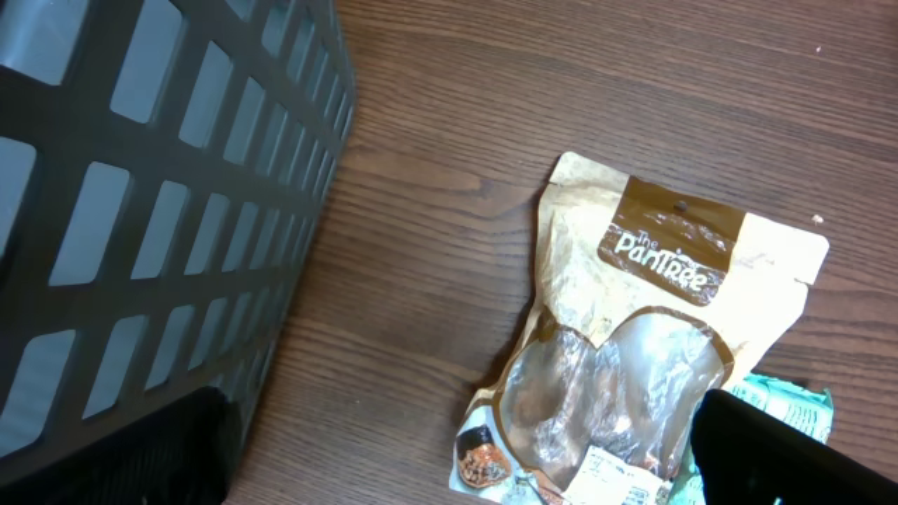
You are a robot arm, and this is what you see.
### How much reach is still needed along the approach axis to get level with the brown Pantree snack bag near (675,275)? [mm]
159 millimeters

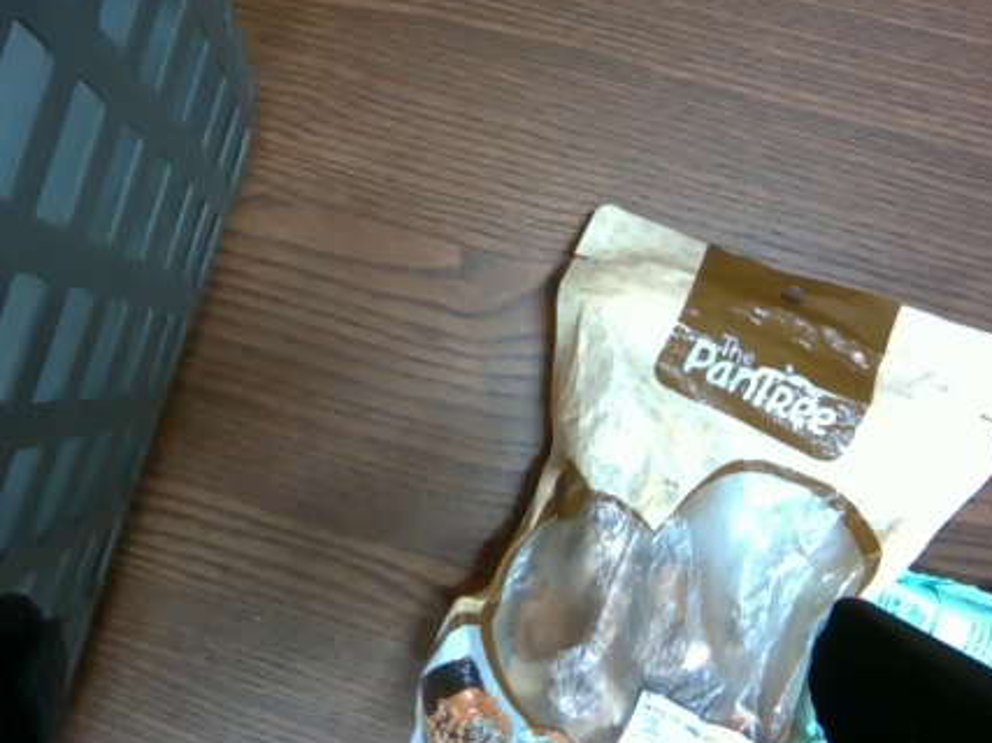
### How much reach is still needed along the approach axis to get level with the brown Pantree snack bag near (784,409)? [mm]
159 millimeters

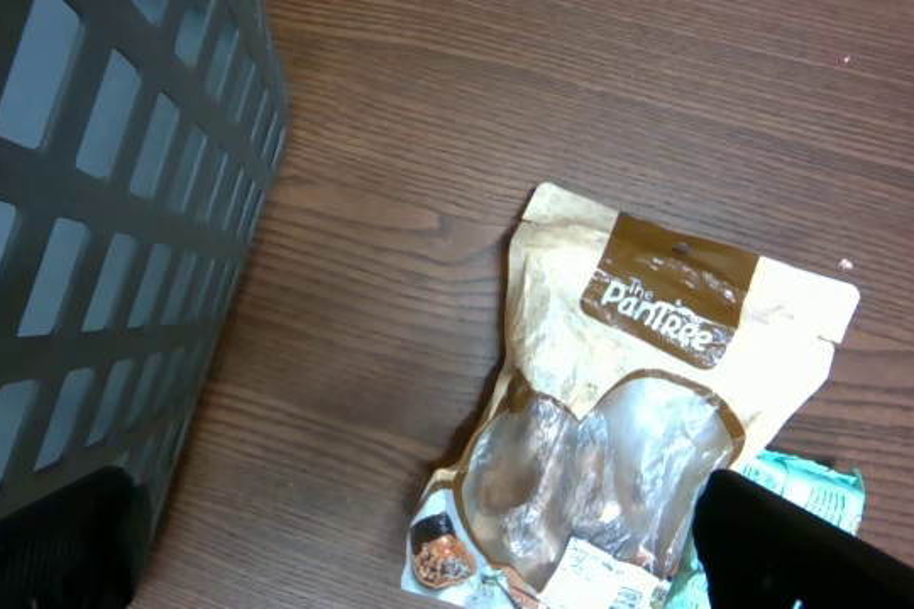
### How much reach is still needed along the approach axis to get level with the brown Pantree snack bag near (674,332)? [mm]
159 millimeters

